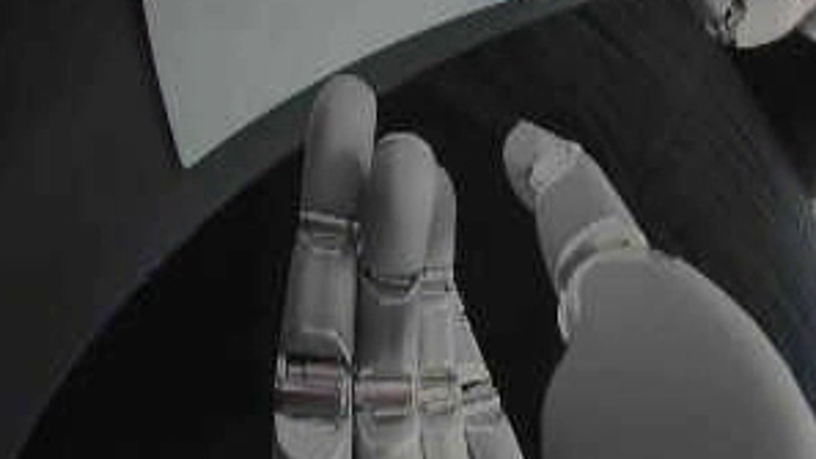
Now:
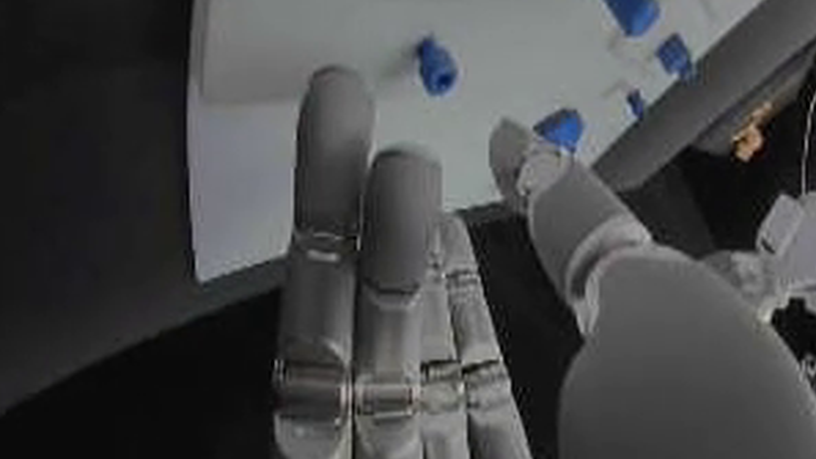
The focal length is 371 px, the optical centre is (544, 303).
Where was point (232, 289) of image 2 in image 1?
[229, 176]
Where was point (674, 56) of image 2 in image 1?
out of view
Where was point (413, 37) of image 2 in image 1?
out of view
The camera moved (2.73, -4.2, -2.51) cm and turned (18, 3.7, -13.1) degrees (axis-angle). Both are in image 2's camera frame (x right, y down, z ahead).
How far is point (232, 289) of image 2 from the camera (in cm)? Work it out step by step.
In image 1: (229, 176)
Lens distortion: too large to triangulate
Estimated depth ~ 19.6 cm
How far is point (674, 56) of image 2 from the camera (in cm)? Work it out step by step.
In image 1: out of view, so can't triangulate
Estimated depth ~ 24.1 cm
